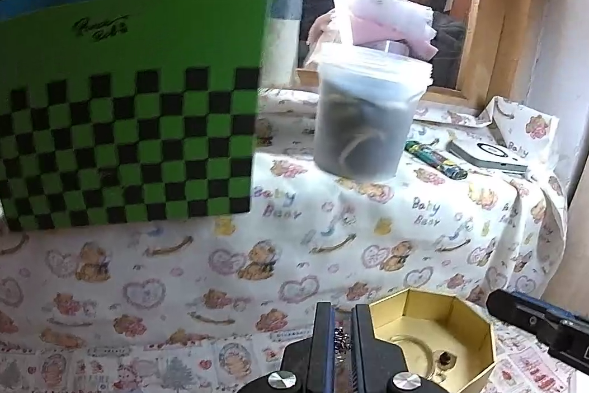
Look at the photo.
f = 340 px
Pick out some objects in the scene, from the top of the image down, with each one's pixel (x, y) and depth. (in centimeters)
translucent plastic bucket: [368, 98]; 24.4 cm
white rectangular device: [481, 154]; 36.7 cm

